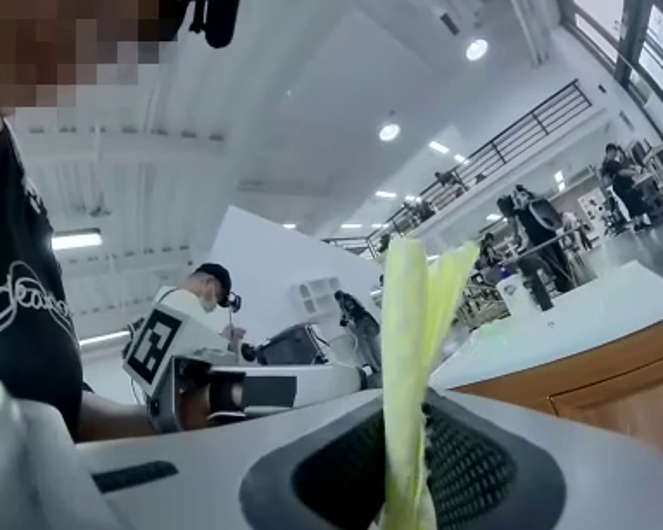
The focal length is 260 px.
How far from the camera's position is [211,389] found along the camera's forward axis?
17.1cm

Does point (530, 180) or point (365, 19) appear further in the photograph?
point (530, 180)

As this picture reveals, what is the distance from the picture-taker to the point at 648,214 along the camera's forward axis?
2081 millimetres

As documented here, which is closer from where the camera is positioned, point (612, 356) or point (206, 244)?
point (612, 356)

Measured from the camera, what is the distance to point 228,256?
3857 mm

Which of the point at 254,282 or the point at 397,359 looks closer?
the point at 397,359

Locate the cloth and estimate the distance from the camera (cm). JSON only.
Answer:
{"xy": [411, 366], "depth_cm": 8.2}

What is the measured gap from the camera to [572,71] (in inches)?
123.10

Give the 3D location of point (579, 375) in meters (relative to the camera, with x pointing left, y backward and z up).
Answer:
(-0.436, -0.315, -0.216)

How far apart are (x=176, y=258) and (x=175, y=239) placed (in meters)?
0.366

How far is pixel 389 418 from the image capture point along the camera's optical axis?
0.082m

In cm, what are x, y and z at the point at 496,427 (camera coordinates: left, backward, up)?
(-4.4, -5.7, -4.8)

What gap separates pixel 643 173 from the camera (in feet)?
6.607

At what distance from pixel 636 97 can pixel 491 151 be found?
136.78 inches

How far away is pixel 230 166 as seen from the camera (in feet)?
7.954

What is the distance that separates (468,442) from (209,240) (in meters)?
3.744

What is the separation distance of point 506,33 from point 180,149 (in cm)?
582.5

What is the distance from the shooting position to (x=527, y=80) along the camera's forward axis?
13.657ft
